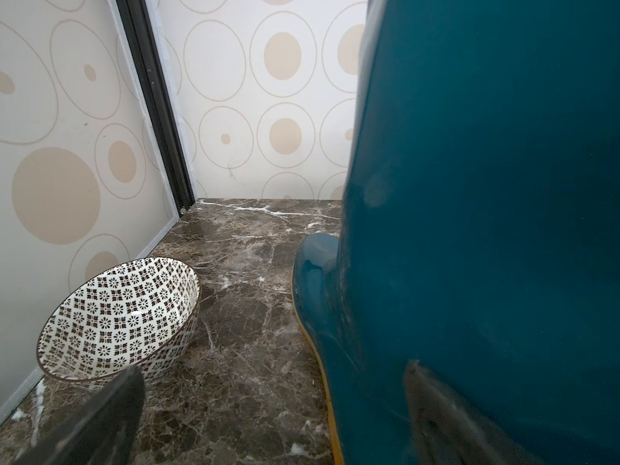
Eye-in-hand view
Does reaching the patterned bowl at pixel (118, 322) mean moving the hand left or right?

left

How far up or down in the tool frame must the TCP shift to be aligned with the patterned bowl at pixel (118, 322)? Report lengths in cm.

9.6 cm down

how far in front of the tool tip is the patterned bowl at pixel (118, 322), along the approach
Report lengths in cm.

approximately 12.2 cm

